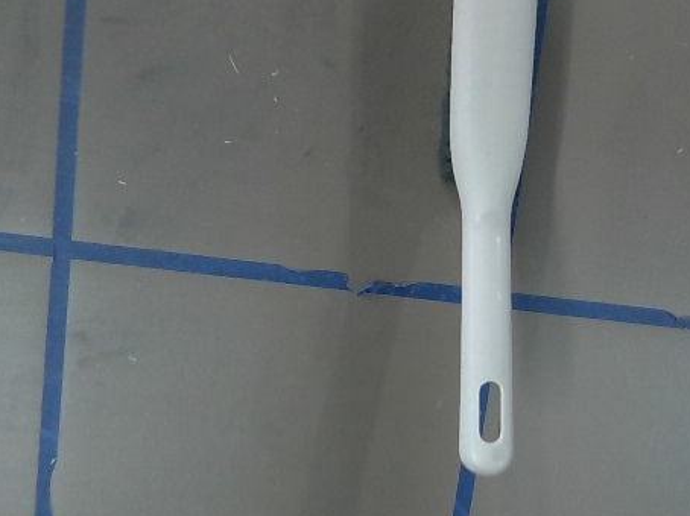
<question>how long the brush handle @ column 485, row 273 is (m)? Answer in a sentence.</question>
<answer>From one end to the other, the brush handle @ column 485, row 273 is roughly 0.120 meters.</answer>
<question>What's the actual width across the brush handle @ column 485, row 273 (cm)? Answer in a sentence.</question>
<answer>The physical width of the brush handle @ column 485, row 273 comes out to 2.3 centimeters.</answer>
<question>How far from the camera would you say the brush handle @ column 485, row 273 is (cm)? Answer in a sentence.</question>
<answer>Measured from the camera, the brush handle @ column 485, row 273 is 32.7 centimeters away.</answer>
